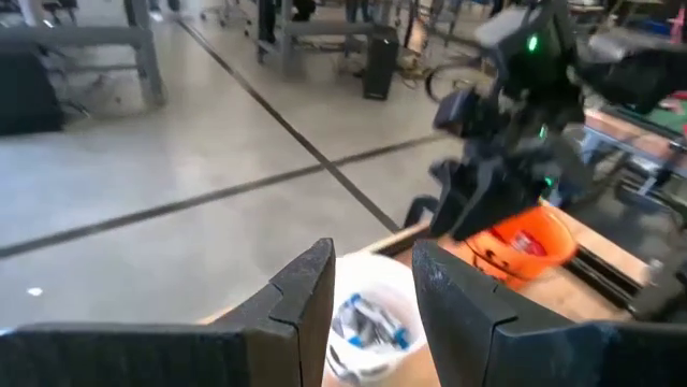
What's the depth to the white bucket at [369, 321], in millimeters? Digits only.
486
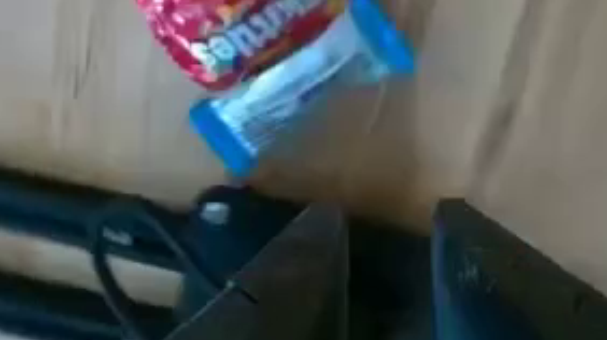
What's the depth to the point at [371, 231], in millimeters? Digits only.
289
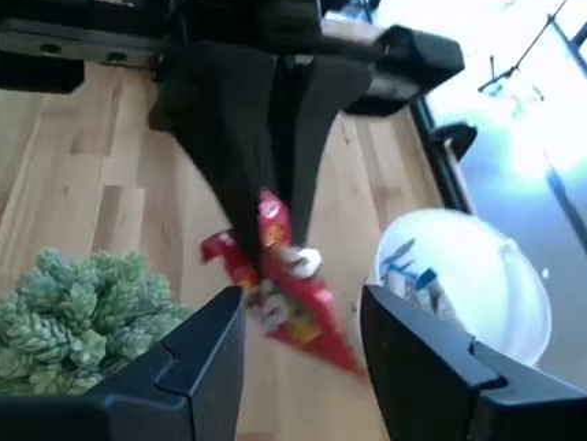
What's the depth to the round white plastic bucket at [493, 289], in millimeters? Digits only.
409
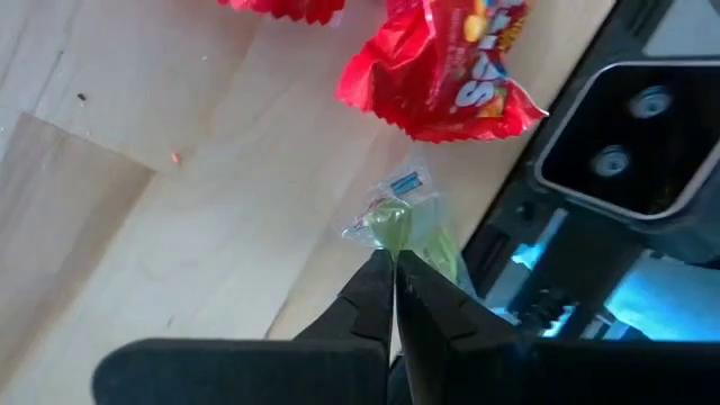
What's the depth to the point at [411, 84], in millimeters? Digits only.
94
